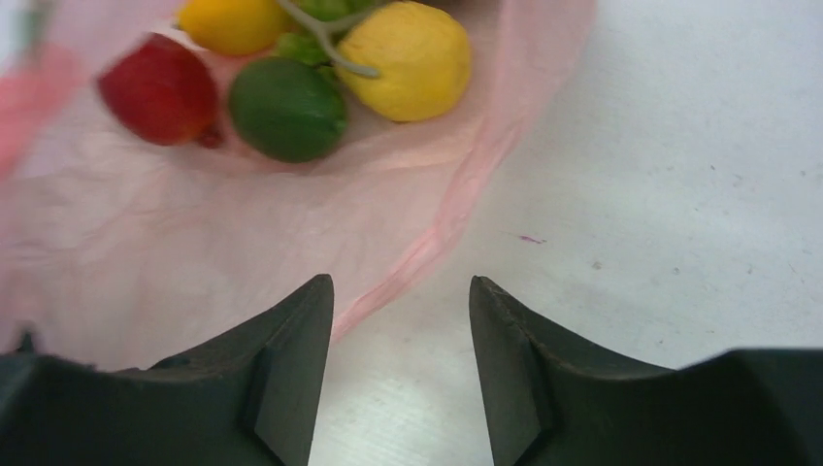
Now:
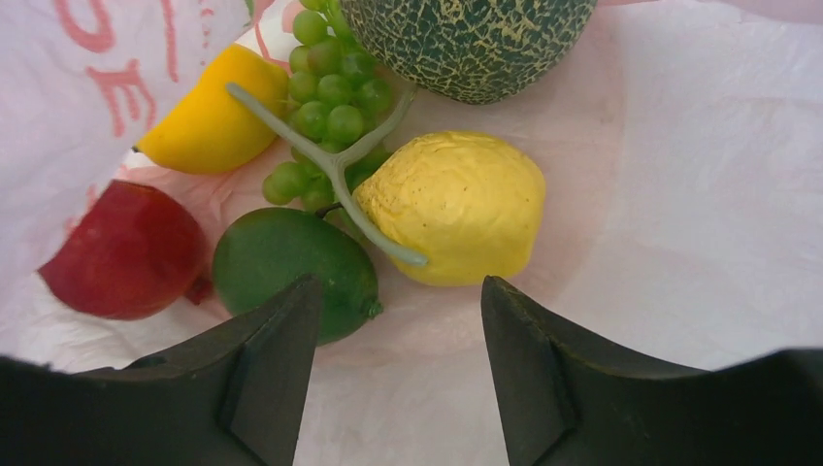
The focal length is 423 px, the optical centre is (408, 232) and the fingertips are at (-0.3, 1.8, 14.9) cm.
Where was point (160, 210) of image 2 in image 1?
[189, 59]
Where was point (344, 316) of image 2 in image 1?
[320, 132]
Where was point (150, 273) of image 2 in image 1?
[177, 99]
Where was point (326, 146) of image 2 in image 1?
[319, 19]
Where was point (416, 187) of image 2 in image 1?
[378, 26]
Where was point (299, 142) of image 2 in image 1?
[300, 14]
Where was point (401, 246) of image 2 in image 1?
[363, 66]
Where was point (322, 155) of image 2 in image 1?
[315, 23]
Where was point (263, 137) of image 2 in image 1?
[274, 23]
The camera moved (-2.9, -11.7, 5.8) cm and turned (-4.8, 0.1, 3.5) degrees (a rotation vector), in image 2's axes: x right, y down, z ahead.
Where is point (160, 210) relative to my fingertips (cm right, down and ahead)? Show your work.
In image 1: (189, 59)
Lens distortion: small
Corrected for the turn = (189, 59) rotated by (4.8, -0.1, -3.5) degrees = (168, 30)
Parallax in y = 30 − 210 = -180 px
Pixels from centre = 30 − 232 = -202 px
Depth = (focal length × move down − pixels from centre × move ahead) ÷ parallax = (423 × (-11.7) − (-202) × 5.8) ÷ (-180) = (-4949.1 − (-1171.6)) ÷ (-180) = -3777.5 ÷ (-180) = 21.0 cm
Right of the camera = (x − centre x) × depth ÷ focal length = (160 − 408) × 21.0 ÷ 423 = -12.3 cm
Down from the camera = (y − centre y) × depth ÷ focal length = (210 − 232) × 21.0 ÷ 423 = -1.1 cm
From the fingertips = (right, down, depth) − fingertips = (-12.3, -1.1, 21.0) − (-0.3, 1.8, 14.9) = (-12.0, -2.9, 6.1) cm
Is that point where the fingertips would close? no
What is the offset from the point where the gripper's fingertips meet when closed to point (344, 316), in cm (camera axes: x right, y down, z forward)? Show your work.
In image 1: (320, 132)
Lens distortion: small
Corrected for the turn = (320, 132) rotated by (4.8, -0.1, -3.5) degrees = (310, 99)
Parallax in y = 99 − 316 = -217 px
Pixels from centre = 99 − 232 = -133 px
Depth = (focal length × move down − pixels from centre × move ahead) ÷ parallax = (423 × (-11.7) − (-133) × 5.8) ÷ (-217) = (-4949.1 − (-771.4)) ÷ (-217) = -4177.7 ÷ (-217) = 19.3 cm
Right of the camera = (x − centre x) × depth ÷ focal length = (344 − 408) × 19.3 ÷ 423 = -2.9 cm
Down from the camera = (y − centre y) × depth ÷ focal length = (316 − 232) × 19.3 ÷ 423 = 3.8 cm
From the fingertips = (right, down, depth) − fingertips = (-2.9, 3.8, 19.3) − (-0.3, 1.8, 14.9) = (-2.6, 2.0, 4.4) cm
Is that point where the fingertips would close? no
